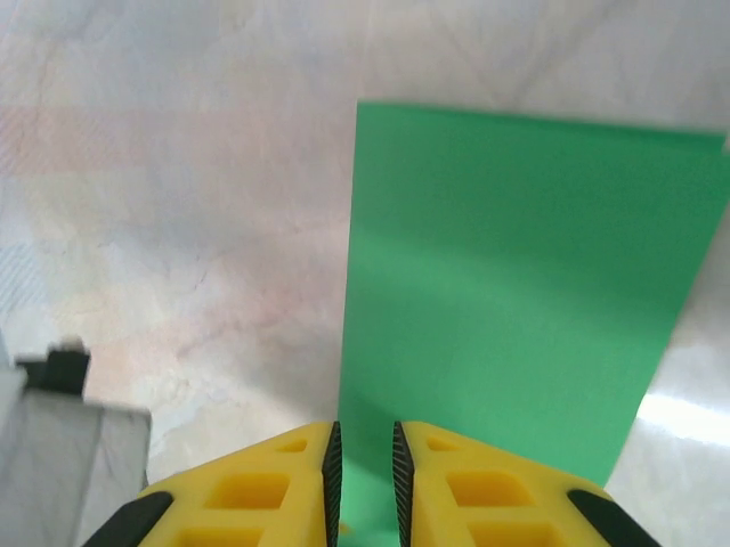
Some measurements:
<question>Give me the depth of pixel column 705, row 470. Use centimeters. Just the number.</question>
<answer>11.1</answer>
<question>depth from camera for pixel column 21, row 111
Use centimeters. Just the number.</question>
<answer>32.4</answer>
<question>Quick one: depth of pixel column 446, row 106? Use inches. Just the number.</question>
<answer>5.0</answer>
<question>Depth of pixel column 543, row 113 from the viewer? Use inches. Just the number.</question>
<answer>4.4</answer>
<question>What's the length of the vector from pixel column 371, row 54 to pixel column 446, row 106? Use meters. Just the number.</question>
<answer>0.031</answer>
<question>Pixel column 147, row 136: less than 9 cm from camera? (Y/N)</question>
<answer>N</answer>
